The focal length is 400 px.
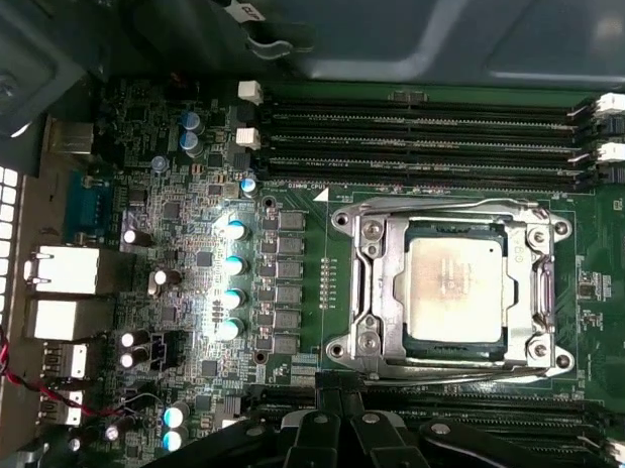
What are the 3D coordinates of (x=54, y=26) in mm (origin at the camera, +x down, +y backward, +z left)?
(-61, -117, 76)

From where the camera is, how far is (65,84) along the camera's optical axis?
0.425ft

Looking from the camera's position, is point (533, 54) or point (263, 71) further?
point (263, 71)

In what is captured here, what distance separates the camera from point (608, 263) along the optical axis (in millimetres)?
168

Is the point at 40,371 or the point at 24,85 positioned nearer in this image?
the point at 24,85

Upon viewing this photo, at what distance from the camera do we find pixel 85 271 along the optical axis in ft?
0.477

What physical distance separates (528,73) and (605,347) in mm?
121

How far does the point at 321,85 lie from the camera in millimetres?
180

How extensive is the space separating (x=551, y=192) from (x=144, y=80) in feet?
0.620

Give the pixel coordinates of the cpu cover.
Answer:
(381,290)

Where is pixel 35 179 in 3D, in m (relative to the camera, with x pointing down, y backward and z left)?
(-0.020, -0.148, 0.103)

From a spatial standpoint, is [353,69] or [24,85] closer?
[24,85]

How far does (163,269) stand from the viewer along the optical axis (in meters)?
0.164

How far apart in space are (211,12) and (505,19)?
0.102 metres

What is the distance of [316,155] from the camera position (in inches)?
6.88

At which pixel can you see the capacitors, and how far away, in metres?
(234,264), 0.164 metres

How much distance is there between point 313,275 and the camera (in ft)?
0.562

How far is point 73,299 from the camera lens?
0.147m

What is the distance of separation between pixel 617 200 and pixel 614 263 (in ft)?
0.091
